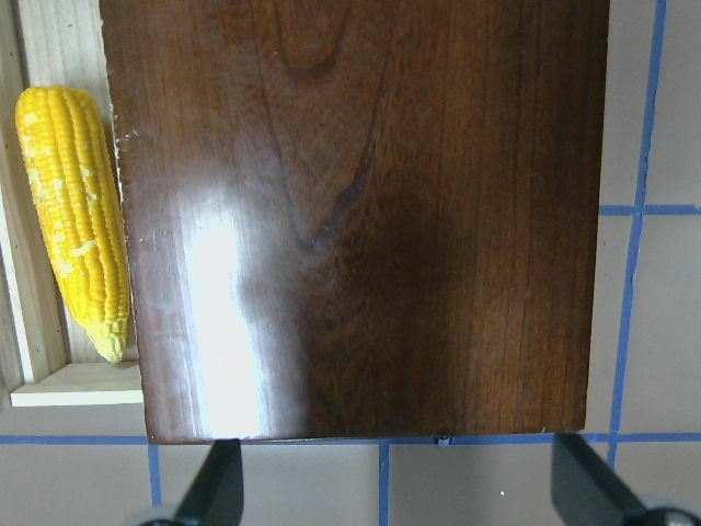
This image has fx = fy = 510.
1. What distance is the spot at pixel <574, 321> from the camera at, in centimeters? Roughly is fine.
~29 cm.
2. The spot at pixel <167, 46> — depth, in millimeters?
~258 mm.
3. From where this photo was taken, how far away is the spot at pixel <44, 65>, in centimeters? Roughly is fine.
~34 cm.
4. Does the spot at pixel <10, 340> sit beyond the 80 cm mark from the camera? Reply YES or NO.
NO.
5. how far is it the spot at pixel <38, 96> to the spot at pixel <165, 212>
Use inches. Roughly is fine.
~5 in.
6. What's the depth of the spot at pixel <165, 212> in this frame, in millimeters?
~274 mm.
